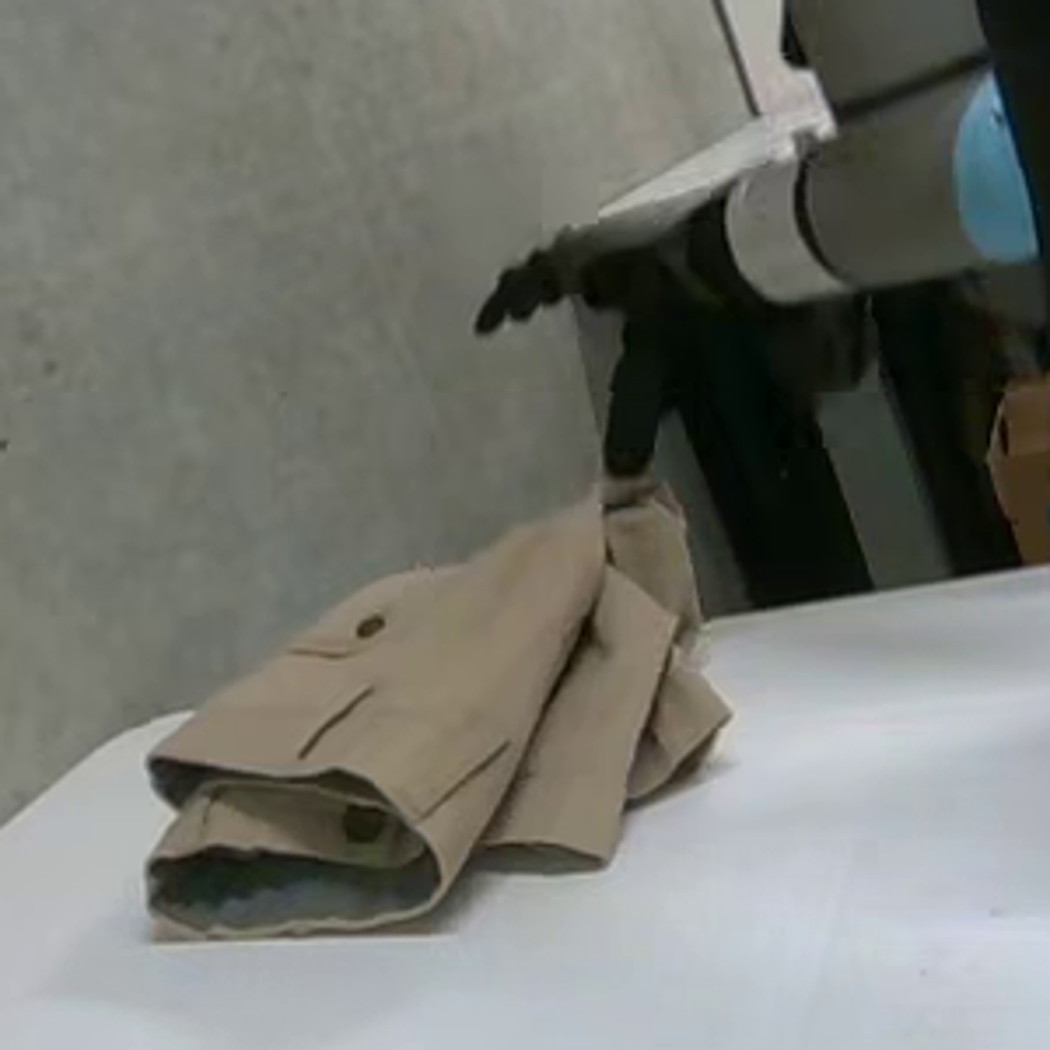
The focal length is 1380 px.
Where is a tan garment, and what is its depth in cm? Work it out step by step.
Location: (495, 701)
Edge pixels: (151, 854), (689, 645)
Apparent size = √((689 − 151)² + (854 − 645)²) = 577 px
Physical size ≈ 24.7 cm
Distance from the camera = focal length × physical size ÷ apparent size = 1380 × 24.7 ÷ 577 = 59.1 cm
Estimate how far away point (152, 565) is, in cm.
100.2
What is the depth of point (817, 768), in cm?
54.2
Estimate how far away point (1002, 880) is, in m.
0.44
